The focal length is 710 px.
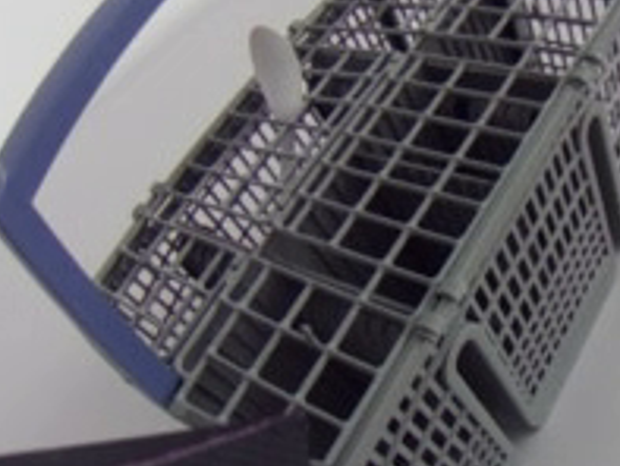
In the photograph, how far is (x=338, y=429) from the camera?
184 millimetres

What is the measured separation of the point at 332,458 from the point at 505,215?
0.089m

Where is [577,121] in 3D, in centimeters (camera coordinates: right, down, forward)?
(9.0, -3.9, 22.9)

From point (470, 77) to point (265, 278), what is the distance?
0.334ft

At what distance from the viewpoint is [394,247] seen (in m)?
0.211

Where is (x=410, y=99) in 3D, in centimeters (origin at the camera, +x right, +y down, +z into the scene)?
(3.6, -4.9, 25.5)

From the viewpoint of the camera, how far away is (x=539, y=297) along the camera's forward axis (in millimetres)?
246

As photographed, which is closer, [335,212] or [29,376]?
[335,212]

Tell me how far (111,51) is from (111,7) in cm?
1.4

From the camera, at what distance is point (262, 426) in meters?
0.100

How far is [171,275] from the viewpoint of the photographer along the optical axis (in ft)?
0.838

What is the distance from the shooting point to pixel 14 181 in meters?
0.170

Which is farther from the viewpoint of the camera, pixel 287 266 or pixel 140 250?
pixel 140 250

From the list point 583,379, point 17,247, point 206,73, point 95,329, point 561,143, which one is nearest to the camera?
point 17,247

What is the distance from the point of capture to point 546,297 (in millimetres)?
250

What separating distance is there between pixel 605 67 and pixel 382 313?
12.7cm

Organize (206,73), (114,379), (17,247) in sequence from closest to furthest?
1. (17,247)
2. (114,379)
3. (206,73)

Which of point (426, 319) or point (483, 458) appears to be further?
point (483, 458)

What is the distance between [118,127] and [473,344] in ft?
1.571

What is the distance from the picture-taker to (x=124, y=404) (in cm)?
41.0

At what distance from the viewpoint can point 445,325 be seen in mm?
189

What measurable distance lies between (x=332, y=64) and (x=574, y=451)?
0.191 m

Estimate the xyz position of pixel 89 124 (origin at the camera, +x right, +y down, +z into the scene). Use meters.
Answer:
(-0.214, -0.100, 0.654)
